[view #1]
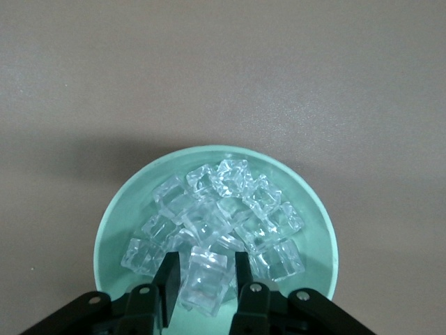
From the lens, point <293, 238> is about 167 mm away.
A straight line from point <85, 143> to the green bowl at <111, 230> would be 73 mm long.
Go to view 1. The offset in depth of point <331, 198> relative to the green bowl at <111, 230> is 40 mm.
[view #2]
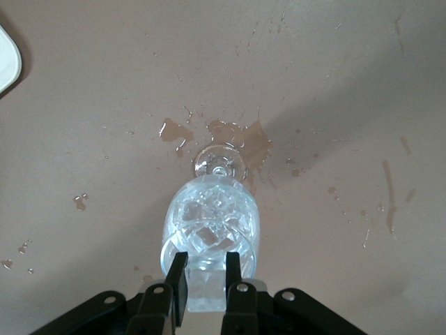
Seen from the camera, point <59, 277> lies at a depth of 429 mm.
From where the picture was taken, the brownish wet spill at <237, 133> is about 347 mm away.
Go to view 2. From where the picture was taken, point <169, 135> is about 351 mm away.
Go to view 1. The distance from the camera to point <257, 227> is 172 mm.
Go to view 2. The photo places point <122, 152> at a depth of 360 mm.
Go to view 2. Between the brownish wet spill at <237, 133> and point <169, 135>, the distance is 88 mm.
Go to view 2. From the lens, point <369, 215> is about 377 mm away.
